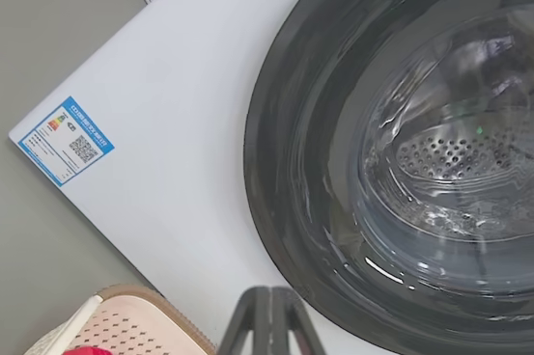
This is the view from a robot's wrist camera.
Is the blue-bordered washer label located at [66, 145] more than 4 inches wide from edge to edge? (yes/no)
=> No.
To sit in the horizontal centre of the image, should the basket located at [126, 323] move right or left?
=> Right.
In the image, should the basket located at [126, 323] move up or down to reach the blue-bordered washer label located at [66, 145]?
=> Up.
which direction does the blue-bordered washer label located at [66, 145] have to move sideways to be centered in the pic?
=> Right.
